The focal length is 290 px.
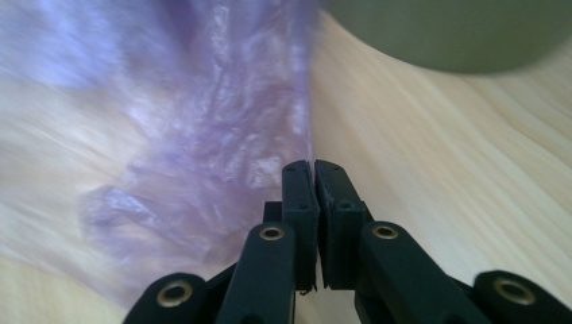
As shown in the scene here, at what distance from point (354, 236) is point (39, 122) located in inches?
5.42

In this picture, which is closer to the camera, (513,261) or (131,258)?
(131,258)

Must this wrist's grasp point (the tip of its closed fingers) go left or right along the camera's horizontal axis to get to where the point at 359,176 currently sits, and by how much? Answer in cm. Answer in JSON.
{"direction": "right", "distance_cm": 2.1}

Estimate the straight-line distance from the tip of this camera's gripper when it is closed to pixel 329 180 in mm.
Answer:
26

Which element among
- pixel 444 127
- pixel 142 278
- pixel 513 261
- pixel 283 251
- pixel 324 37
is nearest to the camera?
pixel 283 251

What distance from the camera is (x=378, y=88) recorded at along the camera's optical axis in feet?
0.46

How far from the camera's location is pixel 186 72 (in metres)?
0.12

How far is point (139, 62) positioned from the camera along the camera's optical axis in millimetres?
130

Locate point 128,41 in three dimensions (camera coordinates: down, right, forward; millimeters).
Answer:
(-58, -76, 141)

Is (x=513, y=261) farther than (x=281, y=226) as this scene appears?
Yes

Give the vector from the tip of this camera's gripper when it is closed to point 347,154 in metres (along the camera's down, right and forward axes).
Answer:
(-0.010, 0.017, 0.011)

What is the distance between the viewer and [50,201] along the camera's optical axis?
0.358ft

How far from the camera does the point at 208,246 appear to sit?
8.6 cm

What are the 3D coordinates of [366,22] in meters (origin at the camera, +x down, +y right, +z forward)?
(-0.069, 0.040, 0.144)

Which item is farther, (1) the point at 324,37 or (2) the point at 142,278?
(1) the point at 324,37

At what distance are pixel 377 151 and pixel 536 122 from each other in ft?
0.26

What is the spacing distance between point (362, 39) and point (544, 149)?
0.10m

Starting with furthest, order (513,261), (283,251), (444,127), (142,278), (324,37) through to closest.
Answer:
(324,37)
(444,127)
(513,261)
(142,278)
(283,251)

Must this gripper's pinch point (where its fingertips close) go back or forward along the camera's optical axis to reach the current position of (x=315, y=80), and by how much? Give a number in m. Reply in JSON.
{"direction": "forward", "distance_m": 0.027}

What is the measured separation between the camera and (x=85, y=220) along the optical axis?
10.7 centimetres

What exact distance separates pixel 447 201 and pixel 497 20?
0.250 feet

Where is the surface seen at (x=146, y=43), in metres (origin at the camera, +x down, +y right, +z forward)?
(-0.056, -0.066, 0.139)

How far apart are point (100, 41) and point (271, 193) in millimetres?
118

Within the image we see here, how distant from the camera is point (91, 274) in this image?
99 millimetres

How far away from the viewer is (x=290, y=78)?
125 millimetres

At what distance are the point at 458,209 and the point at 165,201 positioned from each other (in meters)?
0.11

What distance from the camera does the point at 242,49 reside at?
0.14 m
